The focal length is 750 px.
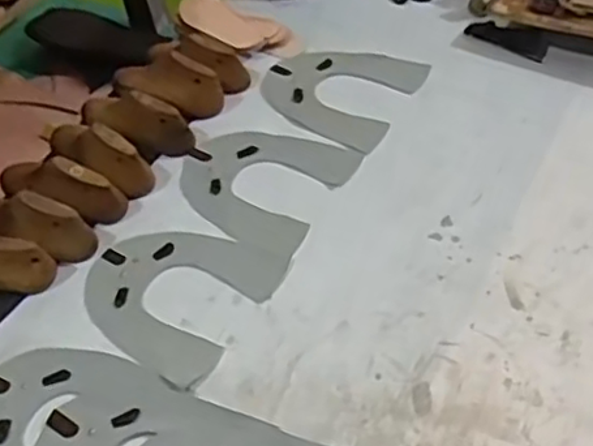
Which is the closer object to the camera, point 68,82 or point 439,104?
point 439,104

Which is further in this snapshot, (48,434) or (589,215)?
(589,215)

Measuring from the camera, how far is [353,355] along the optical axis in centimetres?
60.1

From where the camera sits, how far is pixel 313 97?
831 mm

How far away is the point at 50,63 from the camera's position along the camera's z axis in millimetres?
1217

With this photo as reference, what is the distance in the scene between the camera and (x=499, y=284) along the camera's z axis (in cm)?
63.3

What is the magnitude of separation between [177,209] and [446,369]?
0.307 metres

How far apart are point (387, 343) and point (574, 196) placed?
0.241 metres

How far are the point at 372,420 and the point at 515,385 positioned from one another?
4.50 inches

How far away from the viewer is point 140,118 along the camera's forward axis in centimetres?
77.6

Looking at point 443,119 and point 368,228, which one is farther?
point 443,119

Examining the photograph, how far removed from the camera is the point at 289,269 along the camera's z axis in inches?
26.28

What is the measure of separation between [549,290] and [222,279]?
11.22 inches

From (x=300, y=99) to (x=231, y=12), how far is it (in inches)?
6.88

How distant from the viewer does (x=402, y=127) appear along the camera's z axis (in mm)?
786

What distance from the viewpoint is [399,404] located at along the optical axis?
22.25 inches

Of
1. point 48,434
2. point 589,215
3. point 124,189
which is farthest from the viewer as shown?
point 124,189

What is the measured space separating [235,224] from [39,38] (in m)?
0.616

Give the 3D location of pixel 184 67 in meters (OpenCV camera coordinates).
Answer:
(-0.117, -0.163, 0.811)

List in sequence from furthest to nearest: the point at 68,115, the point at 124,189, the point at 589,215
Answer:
the point at 68,115
the point at 124,189
the point at 589,215

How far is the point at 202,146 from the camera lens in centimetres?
78.8

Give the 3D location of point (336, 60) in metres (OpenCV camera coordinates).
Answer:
(0.047, -0.185, 0.870)

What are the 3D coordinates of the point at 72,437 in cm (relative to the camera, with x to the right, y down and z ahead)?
(-17.0, 16.4, 57.4)
